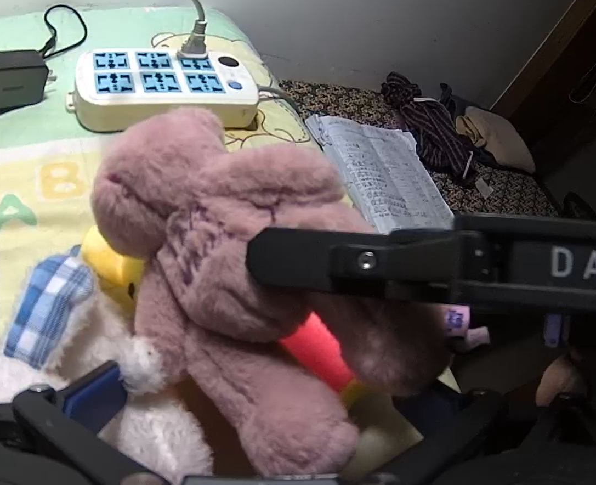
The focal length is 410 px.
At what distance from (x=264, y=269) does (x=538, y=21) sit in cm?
116.7

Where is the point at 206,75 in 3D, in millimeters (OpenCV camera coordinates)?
(-81, -154, 347)

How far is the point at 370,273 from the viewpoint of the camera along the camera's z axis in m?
0.096

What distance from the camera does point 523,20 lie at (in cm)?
82.1

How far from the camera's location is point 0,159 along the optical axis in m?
0.247

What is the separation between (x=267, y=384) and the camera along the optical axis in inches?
4.81

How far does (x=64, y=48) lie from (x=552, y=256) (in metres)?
0.463

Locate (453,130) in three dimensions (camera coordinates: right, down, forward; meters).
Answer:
(0.304, -0.218, 0.734)

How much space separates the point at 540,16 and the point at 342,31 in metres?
0.640

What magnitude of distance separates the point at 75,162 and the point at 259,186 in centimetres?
22.0

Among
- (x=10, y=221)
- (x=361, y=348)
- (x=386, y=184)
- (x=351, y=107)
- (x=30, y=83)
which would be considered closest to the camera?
(x=361, y=348)

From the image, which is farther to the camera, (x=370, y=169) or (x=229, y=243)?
(x=370, y=169)

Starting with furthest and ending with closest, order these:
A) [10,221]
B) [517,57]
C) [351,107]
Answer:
[517,57]
[351,107]
[10,221]

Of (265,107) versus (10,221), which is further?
(265,107)

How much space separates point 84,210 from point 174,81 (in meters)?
0.145

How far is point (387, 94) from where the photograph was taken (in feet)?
2.637

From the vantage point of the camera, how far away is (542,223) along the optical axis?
74 millimetres

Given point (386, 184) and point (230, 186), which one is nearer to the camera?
point (230, 186)

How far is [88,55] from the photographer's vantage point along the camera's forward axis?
0.307 meters

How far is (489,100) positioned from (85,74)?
1.120m

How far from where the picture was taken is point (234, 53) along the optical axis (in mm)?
444

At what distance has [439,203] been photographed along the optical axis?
0.649 meters

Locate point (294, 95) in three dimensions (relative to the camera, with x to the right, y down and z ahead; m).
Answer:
(-0.003, -0.257, 0.684)
